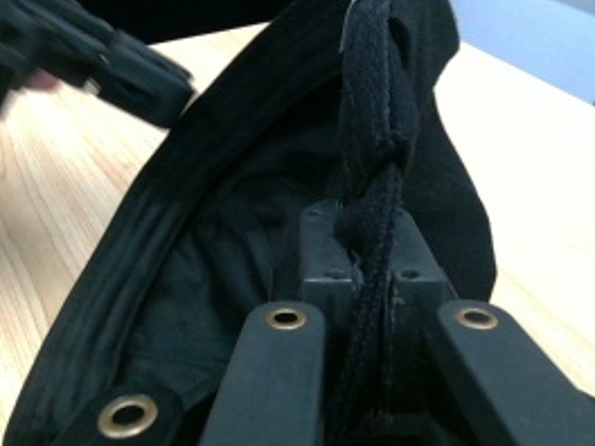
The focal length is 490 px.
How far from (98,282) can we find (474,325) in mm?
209

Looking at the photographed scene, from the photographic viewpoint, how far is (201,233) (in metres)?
0.251

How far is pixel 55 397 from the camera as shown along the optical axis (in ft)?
0.674

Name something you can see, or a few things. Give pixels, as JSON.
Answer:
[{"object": "band", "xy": [377, 86]}]

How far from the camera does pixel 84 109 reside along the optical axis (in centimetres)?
37.4

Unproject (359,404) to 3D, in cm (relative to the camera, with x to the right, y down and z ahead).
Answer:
(1.0, 3.0, 8.0)

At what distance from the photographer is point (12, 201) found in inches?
11.62

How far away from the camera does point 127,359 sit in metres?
0.221

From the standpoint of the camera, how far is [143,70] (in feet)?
0.673

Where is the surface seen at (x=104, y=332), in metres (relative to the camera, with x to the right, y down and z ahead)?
(-0.087, 0.050, 0.225)

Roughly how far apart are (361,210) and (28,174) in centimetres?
28.7

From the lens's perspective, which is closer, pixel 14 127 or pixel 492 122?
pixel 14 127

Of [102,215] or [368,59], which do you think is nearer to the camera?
[368,59]

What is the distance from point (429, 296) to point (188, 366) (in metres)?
0.163

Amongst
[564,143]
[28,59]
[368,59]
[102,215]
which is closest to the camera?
[368,59]

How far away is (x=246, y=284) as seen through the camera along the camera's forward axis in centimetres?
23.4

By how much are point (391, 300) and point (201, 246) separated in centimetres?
18.0

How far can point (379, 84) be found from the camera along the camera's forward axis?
0.099 m
